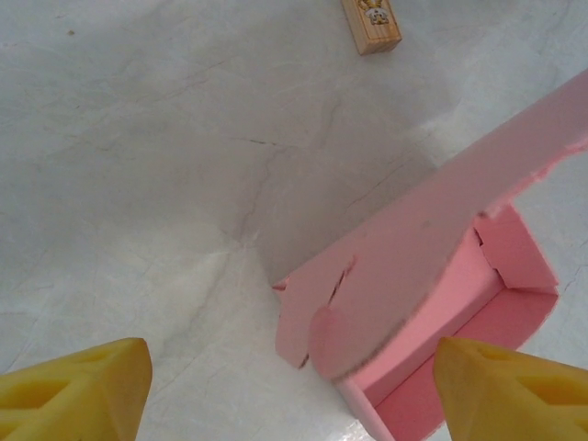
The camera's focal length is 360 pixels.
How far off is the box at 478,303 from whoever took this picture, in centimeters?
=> 25.6 cm
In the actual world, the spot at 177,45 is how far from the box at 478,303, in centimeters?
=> 27.0 cm
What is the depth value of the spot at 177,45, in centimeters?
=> 23.1 cm
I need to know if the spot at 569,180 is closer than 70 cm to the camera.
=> yes
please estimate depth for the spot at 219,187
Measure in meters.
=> 0.224 m
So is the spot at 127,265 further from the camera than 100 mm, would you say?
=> yes
